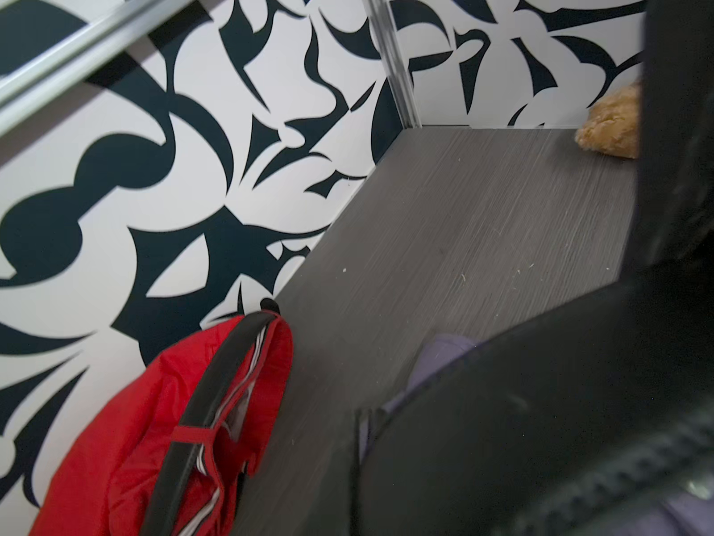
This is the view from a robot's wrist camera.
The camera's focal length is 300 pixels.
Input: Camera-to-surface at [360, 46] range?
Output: about 25.1 in
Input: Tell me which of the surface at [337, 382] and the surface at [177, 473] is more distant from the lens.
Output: the surface at [337, 382]
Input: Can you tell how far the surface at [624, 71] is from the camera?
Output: about 18.1 in
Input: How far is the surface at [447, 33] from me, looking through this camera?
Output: about 22.4 in
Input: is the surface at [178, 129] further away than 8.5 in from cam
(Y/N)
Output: Y
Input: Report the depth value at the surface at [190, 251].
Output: about 19.3 in
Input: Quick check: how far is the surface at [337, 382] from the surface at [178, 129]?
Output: about 16.3 in
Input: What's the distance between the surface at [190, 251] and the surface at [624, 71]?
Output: about 29.3 in
